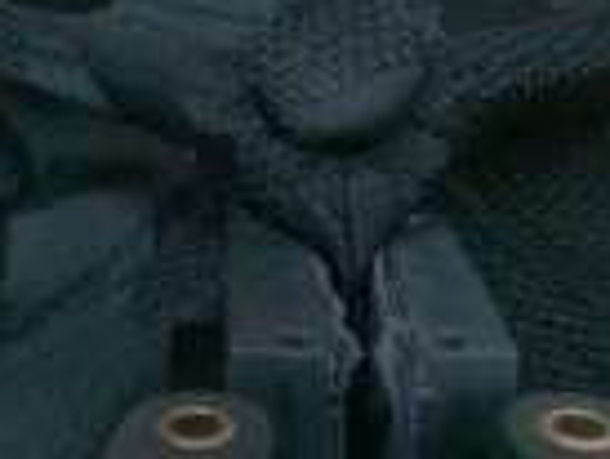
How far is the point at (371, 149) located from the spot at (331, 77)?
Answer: approx. 0.8cm
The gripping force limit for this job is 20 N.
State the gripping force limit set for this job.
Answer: The gripping force limit is 20 N.
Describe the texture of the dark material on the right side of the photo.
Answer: It has a mesh-like texture of small, closely spaced dots.
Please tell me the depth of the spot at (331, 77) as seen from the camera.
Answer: approx. 9.4cm
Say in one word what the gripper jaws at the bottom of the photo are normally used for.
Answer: Gripping
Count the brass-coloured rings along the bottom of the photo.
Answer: Two rings
